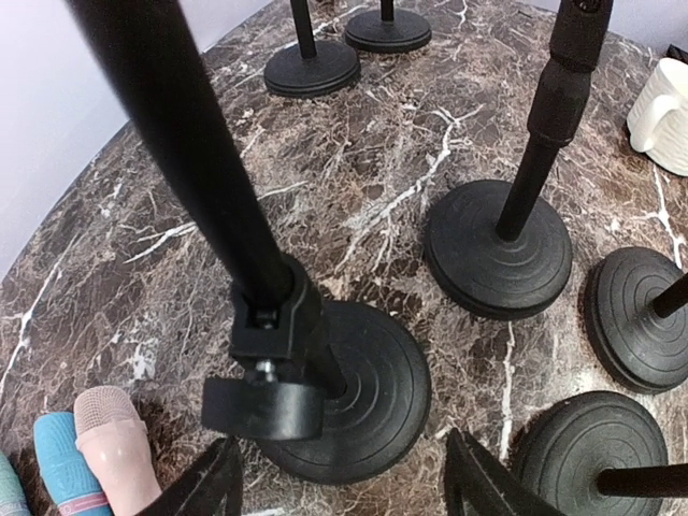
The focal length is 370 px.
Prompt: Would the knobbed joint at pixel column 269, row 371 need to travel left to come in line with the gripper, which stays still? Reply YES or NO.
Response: NO

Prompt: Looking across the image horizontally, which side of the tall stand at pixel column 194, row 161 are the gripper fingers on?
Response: Right

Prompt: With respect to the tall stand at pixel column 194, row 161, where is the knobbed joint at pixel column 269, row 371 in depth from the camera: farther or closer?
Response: Farther

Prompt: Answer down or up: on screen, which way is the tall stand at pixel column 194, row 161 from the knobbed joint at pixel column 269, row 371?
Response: Up

